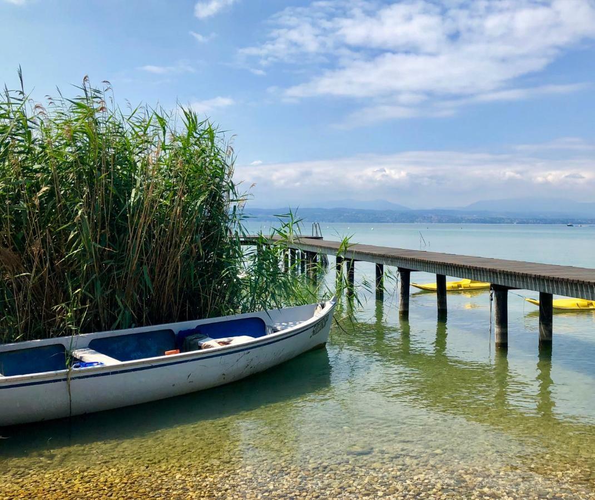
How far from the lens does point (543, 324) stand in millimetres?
9516

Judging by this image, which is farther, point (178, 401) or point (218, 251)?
point (218, 251)

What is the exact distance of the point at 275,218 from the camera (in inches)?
381

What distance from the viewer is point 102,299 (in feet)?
23.2

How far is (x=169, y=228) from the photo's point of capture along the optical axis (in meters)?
7.41

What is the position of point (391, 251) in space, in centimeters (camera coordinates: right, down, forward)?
(241, 4, 1455)

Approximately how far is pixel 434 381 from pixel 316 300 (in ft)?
10.6

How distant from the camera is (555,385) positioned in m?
7.61

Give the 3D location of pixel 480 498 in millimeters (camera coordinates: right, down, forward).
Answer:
(1403, 1907, 4367)

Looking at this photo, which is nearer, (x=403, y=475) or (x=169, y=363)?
(x=403, y=475)

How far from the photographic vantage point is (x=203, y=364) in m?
6.66

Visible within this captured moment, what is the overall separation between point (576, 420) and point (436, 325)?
561 cm

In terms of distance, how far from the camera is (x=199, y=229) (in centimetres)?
802

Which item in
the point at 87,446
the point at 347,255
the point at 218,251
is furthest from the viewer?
the point at 347,255

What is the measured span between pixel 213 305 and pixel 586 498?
5.26 m

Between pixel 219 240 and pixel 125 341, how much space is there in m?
2.01

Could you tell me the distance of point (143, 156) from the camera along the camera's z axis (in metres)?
7.65

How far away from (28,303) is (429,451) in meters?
4.77

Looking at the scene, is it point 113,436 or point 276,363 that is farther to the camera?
point 276,363

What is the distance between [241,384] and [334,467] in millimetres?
2730

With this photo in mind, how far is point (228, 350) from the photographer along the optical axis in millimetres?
6828

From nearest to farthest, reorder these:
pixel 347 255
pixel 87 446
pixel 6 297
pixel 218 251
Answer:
pixel 87 446 < pixel 6 297 < pixel 218 251 < pixel 347 255

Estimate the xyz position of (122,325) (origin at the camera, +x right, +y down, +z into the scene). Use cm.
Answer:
(-222, 96, 721)
